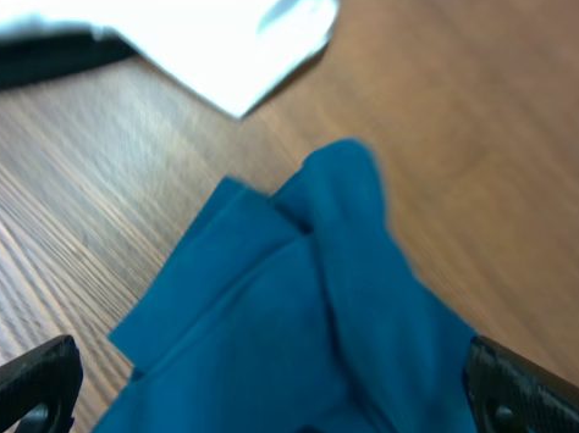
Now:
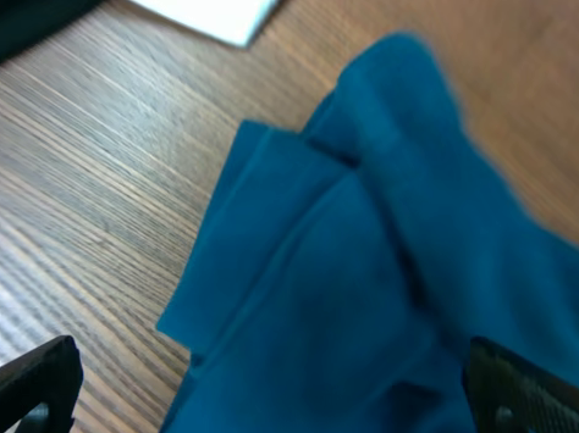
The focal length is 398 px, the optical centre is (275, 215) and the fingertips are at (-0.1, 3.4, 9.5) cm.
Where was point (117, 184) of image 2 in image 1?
[104, 206]
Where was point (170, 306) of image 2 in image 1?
[123, 323]
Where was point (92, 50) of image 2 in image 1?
[113, 93]
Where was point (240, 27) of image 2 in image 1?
[239, 103]
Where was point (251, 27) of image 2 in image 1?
[247, 105]
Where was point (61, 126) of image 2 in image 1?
[69, 147]
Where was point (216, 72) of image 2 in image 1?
[212, 134]
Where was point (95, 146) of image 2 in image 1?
[94, 170]
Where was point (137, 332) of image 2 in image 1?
[87, 341]
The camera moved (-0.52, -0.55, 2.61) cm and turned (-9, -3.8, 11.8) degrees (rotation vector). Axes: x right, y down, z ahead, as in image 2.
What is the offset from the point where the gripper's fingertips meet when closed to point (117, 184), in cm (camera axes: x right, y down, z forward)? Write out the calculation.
Same point in image 1: (104, 206)
Lens distortion: small
Without the rotation = (104, 206) rotated by (9, 3.8, -11.8) degrees = (128, 176)
Shift in x = 128 - 117 = 11 px
Pixels from centre = 128 - 275 = -147 px
Depth = (focal length * move right - pixels from centre * move ahead) / shift = (398 * (-0.52) - (-147) * 2.61) / 11 = (-206.96 - (-383.67)) / 11 = 176.71 / 11 = 16.1 cm
Right of the camera = (x - centre x) * depth / focal length = (117 - 275) * 16.1 / 398 = -6.4 cm
Down from the camera = (y - centre y) * depth / focal length = (184 - 215) * 16.1 / 398 = -1.3 cm
Offset = (right, down, depth) - fingertips = (-6.4, -1.3, 16.1) - (-0.1, 3.4, 9.5) = (-6.3, -4.7, 6.6) cm
Between the fingers? no
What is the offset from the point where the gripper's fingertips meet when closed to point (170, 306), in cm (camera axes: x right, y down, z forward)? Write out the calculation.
Same point in image 1: (123, 323)
Lens distortion: small
Without the rotation = (123, 323) rotated by (9, 3.8, -11.8) degrees = (174, 281)
Shift in y = 281 - 306 = -25 px
Pixels from centre = 281 - 215 = 66 px
Depth = (focal length * move down - pixels from centre * move ahead) / shift = (398 * (-0.55) - 66 * 2.61) / (-25) = (-218.9 - 172.26) / (-25) = -391.16 / (-25) = 15.6 cm
Right of the camera = (x - centre x) * depth / focal length = (170 - 275) * 15.6 / 398 = -4.1 cm
Down from the camera = (y - centre y) * depth / focal length = (306 - 215) * 15.6 / 398 = 3.6 cm
Offset = (right, down, depth) - fingertips = (-4.1, 3.6, 15.6) - (-0.1, 3.4, 9.5) = (-4.0, 0.2, 6.1) cm
Between the fingers? no
